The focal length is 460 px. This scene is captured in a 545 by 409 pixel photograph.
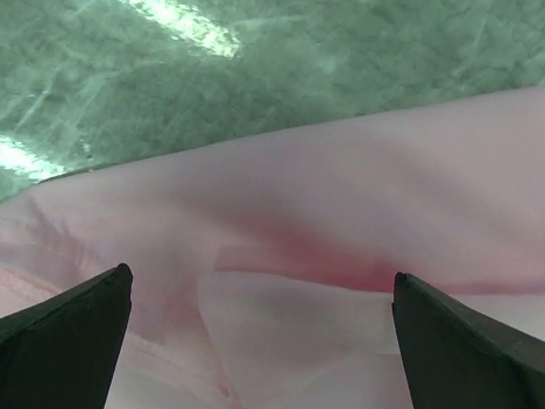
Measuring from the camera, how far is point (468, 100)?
0.609 feet

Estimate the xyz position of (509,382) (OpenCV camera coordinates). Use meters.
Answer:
(0.039, 0.029, 0.072)

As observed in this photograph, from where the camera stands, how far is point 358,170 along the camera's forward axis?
18.6 cm

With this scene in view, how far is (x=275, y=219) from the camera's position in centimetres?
18.6

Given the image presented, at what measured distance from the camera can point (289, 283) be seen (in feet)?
0.61

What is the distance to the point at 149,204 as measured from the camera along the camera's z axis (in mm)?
178

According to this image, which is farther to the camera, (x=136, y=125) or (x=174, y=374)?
(x=174, y=374)

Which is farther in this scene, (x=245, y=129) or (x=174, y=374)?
(x=174, y=374)

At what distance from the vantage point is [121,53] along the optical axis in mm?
164

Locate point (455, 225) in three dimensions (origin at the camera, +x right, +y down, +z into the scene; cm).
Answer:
(8.1, 0.9, 19.8)

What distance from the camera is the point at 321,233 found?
0.19 metres

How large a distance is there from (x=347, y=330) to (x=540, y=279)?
0.10 m

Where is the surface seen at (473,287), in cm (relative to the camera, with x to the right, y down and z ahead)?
(9.2, 3.8, 20.4)

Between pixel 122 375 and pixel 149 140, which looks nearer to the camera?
pixel 149 140

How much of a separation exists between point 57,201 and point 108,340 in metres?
0.07

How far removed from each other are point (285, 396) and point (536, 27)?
0.19 metres

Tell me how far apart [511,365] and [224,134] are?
12.9 centimetres

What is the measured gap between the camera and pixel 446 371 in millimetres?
99

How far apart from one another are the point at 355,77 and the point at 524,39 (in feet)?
0.23

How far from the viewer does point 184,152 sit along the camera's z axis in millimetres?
175

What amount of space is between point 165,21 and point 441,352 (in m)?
0.14
